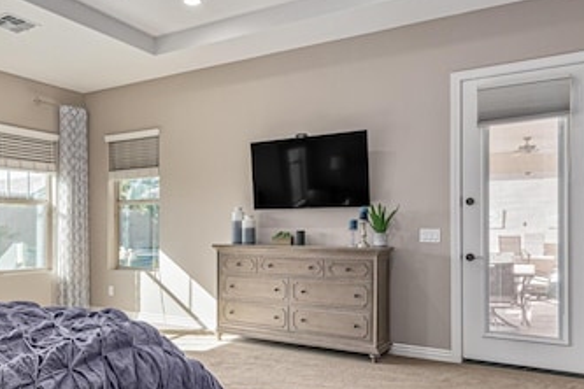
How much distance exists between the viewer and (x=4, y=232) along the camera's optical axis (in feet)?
17.9

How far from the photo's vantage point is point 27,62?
5185 mm

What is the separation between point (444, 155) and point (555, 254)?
1108 millimetres

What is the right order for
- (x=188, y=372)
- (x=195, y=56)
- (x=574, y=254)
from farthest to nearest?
(x=195, y=56) → (x=574, y=254) → (x=188, y=372)

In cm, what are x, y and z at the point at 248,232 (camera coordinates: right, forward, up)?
(-46, 520, -38)

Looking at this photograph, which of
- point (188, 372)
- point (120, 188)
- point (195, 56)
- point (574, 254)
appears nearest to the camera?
point (188, 372)

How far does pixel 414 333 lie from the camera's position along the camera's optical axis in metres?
4.65

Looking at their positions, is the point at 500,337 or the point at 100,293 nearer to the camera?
the point at 500,337

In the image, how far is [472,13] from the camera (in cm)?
463

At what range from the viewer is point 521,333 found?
4330 millimetres

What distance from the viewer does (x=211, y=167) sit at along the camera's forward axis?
5.63 metres

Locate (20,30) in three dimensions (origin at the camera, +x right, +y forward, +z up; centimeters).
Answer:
(-234, 434, 141)

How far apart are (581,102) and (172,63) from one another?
3608 mm

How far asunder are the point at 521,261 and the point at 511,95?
1.29m

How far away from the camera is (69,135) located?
6103 mm

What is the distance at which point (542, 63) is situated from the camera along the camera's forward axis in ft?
14.4

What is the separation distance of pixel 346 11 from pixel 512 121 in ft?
5.08

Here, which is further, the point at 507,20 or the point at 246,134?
the point at 246,134

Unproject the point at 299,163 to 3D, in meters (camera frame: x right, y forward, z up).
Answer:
(0.03, 5.10, 0.28)

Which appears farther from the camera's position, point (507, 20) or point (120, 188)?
point (120, 188)

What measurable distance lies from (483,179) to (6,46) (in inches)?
171

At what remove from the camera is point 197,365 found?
5.26 feet

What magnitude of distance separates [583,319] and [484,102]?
5.84 ft
